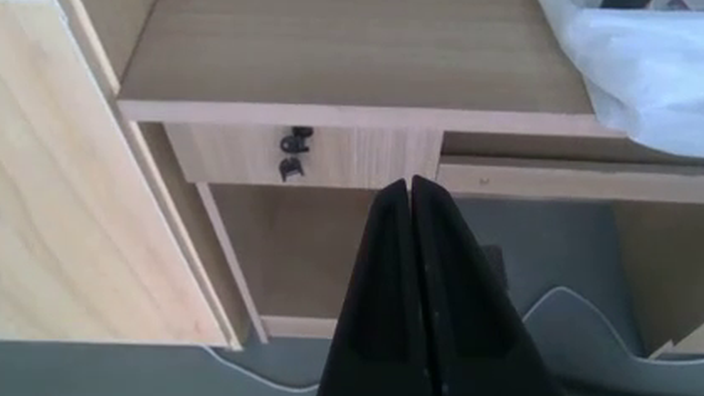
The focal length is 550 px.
**Question:** Tell me how far into the scene the drawer at <306, 158> sits, measured from the camera.
A. 301 mm
B. 618 mm
**Answer:** B

**Question:** How far away from the viewer does the surface at <536, 113> sit?
A. 313 mm
B. 534 mm
C. 1557 mm
D. 912 mm
**Answer:** B

**Question:** Which of the two, the surface at <220, 334> or the surface at <283, 217>, is further from the camera?
A. the surface at <283, 217>
B. the surface at <220, 334>
**Answer:** A

**Question:** Less than 2000 mm between the lens and the surface at <676, 217>?
A. Yes
B. No
**Answer:** A

**Question:** Tell me if the surface at <691, 242> is beyond 410 mm from the camera.
A. Yes
B. No
**Answer:** A

